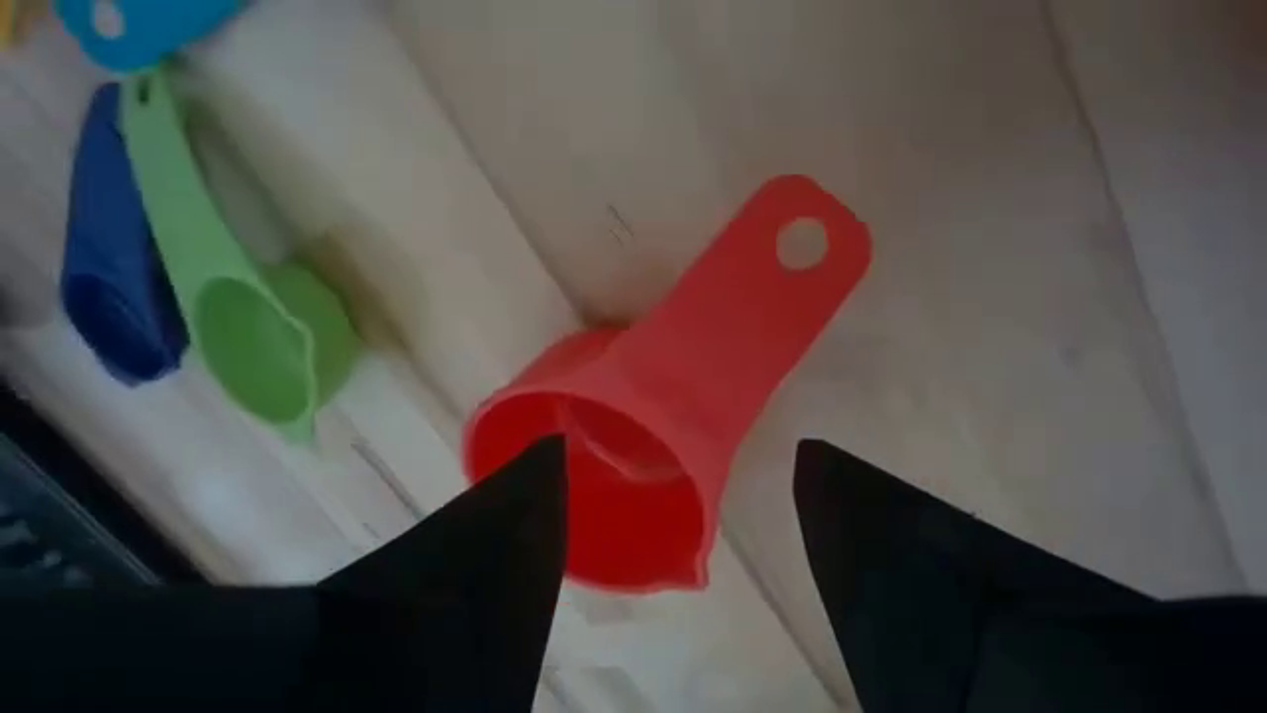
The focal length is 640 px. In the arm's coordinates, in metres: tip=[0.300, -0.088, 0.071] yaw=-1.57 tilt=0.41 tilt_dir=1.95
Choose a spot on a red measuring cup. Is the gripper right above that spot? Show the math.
Red measuring cup: at (654, 389)
Going straight down, the gripper lands at: (742, 389)
Error right in the picture ≈ -0.017 m
Error up in the picture ≈ 0.000 m
Picture right, in the arm's axes = (cos(yaw), sin(yaw)) = (cos(-1.57), sin(-1.57)) = (0.001, -1.000)
Picture up, in the arm's axes = (-sin(yaw), cos(yaw)) = (1.000, 0.001)
Move = error right * picture right + error up * picture up = -0.017 * (0.001, -1.000) + 0.000 * (1.000, 0.001) = (0.000, 0.017) m
Target = tip + move = (0.300, -0.088) + (0.000, 0.017) = (0.300, -0.071) m
Distance to move = sqrt(0.000^2 + 0.017^2) = 0.017 m
Lined up (within 0.02 m)? 0.017 < 0.02, so yes
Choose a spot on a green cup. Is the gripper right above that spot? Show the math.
Green cup: at (266, 349)
Going straight down, the gripper lands at: (742, 389)
Error right in the picture ≈ -0.176 m
Error up in the picture ≈ -0.035 m, ignoring height (the point only appears above the landing spot because of the viewpoint)
Picture right, in the arm's axes = (cos(yaw), sin(yaw)) = (cos(-1.57), sin(-1.57)) = (0.001, -1.000)
Picture up, in the arm's axes = (-sin(yaw), cos(yaw)) = (1.000, 0.001)
Move = error right * picture right + error up * picture up = -0.176 * (0.001, -1.000) + (-0.035) * (1.000, 0.001) = (-0.035, 0.176) m
Target = tip + move = (0.300, -0.088) + (-0.035, 0.176) = (0.265, 0.088) m
Distance to move = sqrt((-0.035)^2 + 0.176^2) = 0.179 m
Lined up (within 0.02 m)? 0.179 >= 0.02, so no
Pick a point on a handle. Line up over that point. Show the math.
Handle: at (705, 355)
Going straight down, the gripper lands at: (742, 389)
Error right in the picture ≈ -0.009 m
Error up in the picture ≈ 0.006 m
Picture right, in the arm's axes = (cos(yaw), sin(yaw)) = (cos(-1.57), sin(-1.57)) = (0.001, -1.000)
Picture up, in the arm's axes = (-sin(yaw), cos(yaw)) = (1.000, 0.001)
Move = error right * picture right + error up * picture up = -0.009 * (0.001, -1.000) + 0.006 * (1.000, 0.001) = (0.006, 0.009) m
Target = tip + move = (0.300, -0.088) + (0.006, 0.009) = (0.306, -0.079) m
Distance to move = sqrt(0.006^2 + 0.009^2) = 0.011 m
Already lined up (within 0.02 m)? 0.011 < 0.02, so yes
